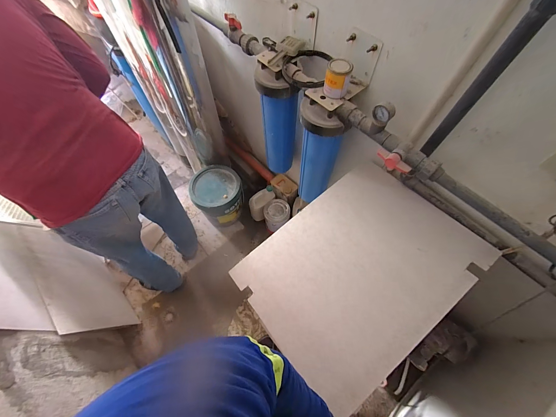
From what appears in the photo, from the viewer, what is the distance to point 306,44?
0.807m

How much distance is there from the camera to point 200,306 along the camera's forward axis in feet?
4.716

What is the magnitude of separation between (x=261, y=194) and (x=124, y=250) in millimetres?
838

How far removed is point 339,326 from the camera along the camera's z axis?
662 mm

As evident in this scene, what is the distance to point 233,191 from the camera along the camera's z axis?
4.677 ft

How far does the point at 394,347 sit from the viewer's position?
0.615 m

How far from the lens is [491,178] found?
0.697 metres

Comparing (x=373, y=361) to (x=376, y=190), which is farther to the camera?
(x=376, y=190)

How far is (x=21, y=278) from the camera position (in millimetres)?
956

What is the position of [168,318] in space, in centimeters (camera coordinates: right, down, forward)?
(-64.5, 64.7, 141.0)

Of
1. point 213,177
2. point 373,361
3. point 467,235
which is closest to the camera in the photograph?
point 373,361

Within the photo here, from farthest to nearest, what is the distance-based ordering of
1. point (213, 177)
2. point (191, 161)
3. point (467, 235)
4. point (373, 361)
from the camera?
point (191, 161) > point (213, 177) > point (467, 235) > point (373, 361)

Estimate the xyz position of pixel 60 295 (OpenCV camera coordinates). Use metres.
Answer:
(-0.977, 0.391, 1.072)

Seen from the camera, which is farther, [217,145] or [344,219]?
[217,145]

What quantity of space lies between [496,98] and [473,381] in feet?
3.194

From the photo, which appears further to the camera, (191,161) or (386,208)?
(191,161)

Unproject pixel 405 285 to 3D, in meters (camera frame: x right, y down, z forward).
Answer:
(0.361, 0.219, 0.678)

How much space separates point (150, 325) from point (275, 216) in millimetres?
970

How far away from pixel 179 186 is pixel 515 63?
190.0 centimetres

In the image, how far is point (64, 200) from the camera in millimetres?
625

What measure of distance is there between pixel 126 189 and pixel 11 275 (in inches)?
27.24

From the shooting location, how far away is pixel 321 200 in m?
0.838

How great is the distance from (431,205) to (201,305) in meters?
1.309
